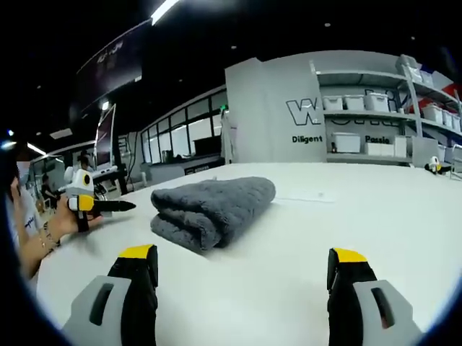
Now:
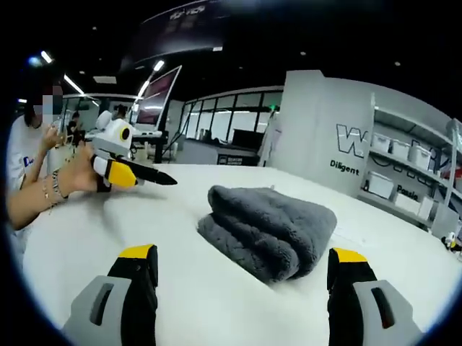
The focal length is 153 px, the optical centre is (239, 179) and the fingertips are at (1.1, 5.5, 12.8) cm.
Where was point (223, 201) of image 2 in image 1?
[160, 200]
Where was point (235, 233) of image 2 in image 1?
[172, 221]
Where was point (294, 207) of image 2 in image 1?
[217, 185]
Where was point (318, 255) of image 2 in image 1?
[233, 217]
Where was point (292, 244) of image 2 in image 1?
[205, 212]
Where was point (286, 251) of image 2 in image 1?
[200, 219]
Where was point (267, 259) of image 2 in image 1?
[193, 232]
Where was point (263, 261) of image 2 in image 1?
[192, 235]
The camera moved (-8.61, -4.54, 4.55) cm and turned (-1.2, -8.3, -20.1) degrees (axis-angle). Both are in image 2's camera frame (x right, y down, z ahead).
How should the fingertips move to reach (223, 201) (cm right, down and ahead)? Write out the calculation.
In image 1: (160, 200)
Lens distortion: too large to triangulate
Estimated depth ≈ 22.4 cm
Right of the camera = (x − centre x) × depth ÷ focal length = (223 − 239) × 22.4 ÷ 153 = -2.3 cm
Down from the camera = (y − centre y) × depth ÷ focal length = (201 − 179) × 22.4 ÷ 153 = 3.2 cm
From the fingertips = (right, down, depth) − fingertips = (-2.3, 3.2, 22.4) − (1.1, 5.5, 12.8) = (-3.4, -2.3, 9.6) cm
Is that point where the fingertips would close? no
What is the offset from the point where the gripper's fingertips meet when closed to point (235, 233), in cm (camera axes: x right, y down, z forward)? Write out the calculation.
In image 1: (172, 221)
Lens distortion: too large to triangulate
Estimated depth ≈ 19.8 cm
Right of the camera ≈ -0.5 cm
Down from the camera ≈ 7.3 cm
From the fingertips = (right, down, depth) − fingertips = (-0.5, 7.3, 19.8) − (1.1, 5.5, 12.8) = (-1.6, 1.8, 7.0) cm
Is that point where the fingertips would close? no
